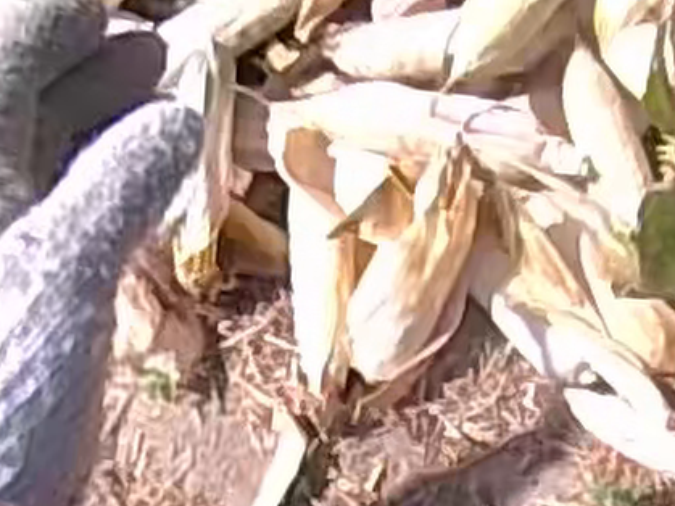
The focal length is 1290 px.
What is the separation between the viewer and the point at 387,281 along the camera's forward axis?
1.233 meters

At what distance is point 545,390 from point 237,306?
0.323m

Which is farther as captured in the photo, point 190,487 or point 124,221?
point 190,487

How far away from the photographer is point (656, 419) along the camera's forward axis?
3.959 feet

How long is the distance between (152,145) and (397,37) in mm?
923

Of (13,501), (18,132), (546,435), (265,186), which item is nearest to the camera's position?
(13,501)

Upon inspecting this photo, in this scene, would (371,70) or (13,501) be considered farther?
(371,70)

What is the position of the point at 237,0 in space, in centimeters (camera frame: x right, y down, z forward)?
(-9.9, -25.4, 135.1)

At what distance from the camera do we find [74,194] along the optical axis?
1.127 feet

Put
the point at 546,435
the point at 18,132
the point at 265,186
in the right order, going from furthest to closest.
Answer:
the point at 265,186, the point at 546,435, the point at 18,132

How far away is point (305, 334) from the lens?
1.287 metres

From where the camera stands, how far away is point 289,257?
51.82 inches

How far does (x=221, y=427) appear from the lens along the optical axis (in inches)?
51.25

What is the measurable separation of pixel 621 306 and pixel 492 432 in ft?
0.609

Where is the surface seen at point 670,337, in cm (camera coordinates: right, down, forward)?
(31.9, 8.0, 120.7)

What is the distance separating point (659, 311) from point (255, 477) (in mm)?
430

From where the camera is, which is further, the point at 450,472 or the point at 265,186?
the point at 265,186

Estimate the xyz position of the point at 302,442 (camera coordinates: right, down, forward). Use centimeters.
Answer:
(-3.5, 18.7, 127.0)

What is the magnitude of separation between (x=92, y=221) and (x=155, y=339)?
97.1cm

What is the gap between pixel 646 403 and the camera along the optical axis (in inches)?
47.41

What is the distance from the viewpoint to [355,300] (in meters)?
1.260

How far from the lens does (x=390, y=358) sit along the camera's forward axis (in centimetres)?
126.3

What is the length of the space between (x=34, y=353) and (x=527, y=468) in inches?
37.77
